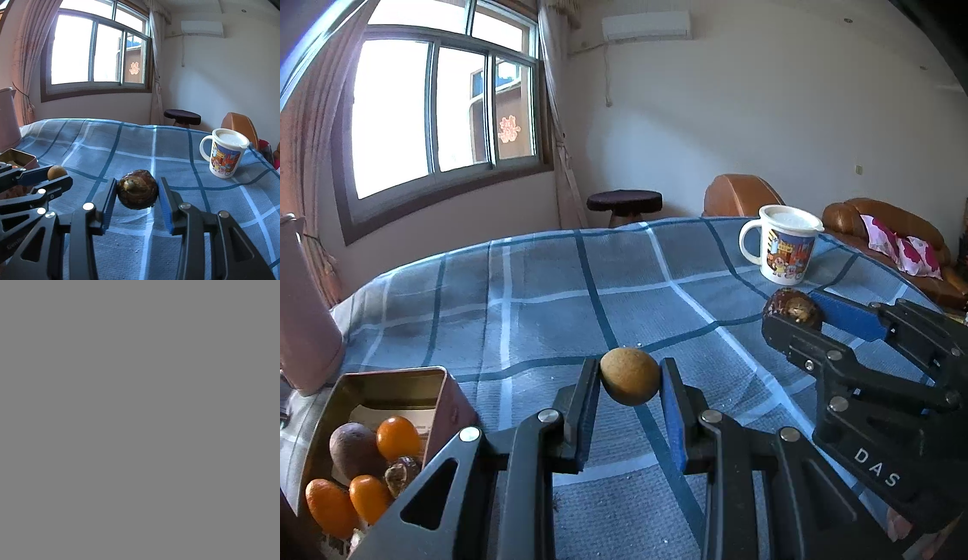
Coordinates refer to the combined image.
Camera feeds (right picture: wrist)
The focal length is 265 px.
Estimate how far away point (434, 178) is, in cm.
101.2
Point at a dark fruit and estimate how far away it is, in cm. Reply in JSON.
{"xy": [792, 306], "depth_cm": 12.1}
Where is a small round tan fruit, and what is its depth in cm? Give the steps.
Position in the image: (629, 375)
Opposite edges: (631, 347), (631, 406)
Size in the image = 406 - 347 = 59 px
Physical size ≈ 2.5 cm
Depth = focal length · physical size / size in the image = 265 · 2.5 / 59 = 11.2 cm
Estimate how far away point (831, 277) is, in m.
0.31
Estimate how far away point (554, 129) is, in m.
1.92
